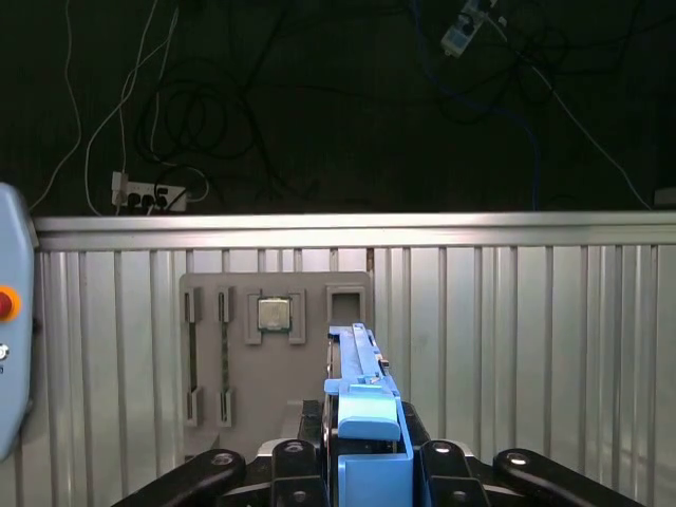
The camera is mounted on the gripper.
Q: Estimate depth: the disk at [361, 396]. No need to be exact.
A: ~0.13 meters
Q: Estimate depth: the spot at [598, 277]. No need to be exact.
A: ~0.47 meters
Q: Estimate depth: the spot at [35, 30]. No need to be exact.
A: ~1.28 meters
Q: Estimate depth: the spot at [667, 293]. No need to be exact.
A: ~0.47 meters
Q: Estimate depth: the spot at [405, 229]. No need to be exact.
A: ~0.46 meters
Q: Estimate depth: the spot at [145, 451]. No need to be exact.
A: ~0.47 meters
